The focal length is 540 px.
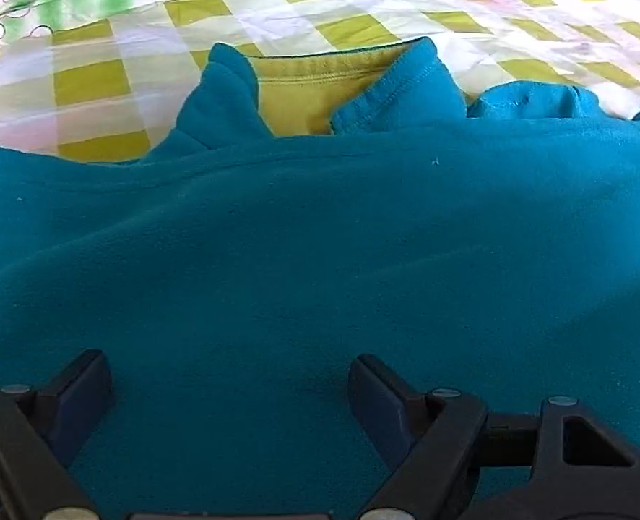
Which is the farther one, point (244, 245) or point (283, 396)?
point (244, 245)

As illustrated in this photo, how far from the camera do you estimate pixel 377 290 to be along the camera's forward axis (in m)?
0.169

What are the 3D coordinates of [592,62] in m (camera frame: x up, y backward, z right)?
(0.181, -0.447, 0.269)

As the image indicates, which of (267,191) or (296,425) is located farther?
(267,191)

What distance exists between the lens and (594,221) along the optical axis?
7.74 inches

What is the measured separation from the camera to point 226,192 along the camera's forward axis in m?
0.185

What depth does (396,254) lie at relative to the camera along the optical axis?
18.0 centimetres

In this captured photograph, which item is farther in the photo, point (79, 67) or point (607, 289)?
point (79, 67)

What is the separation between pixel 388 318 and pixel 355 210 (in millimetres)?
45

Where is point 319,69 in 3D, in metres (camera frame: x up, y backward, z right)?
(0.111, -0.304, 0.002)

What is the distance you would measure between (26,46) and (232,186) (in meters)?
0.345

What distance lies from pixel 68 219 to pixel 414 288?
0.395 ft

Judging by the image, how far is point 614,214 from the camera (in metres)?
0.199

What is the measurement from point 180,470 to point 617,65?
52.2 cm

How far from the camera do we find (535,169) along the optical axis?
21.7 cm

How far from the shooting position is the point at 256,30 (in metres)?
0.429

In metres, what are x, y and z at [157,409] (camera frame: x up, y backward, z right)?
(-0.040, -0.135, -0.042)

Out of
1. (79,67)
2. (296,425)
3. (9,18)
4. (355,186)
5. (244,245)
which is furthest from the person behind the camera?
(9,18)

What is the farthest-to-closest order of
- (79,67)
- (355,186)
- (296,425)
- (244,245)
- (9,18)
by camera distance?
(9,18) > (79,67) > (355,186) > (244,245) > (296,425)

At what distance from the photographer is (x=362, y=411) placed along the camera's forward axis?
13.0 cm

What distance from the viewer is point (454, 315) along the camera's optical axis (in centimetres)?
16.6

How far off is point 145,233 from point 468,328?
4.20 inches

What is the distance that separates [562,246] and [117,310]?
0.512 feet
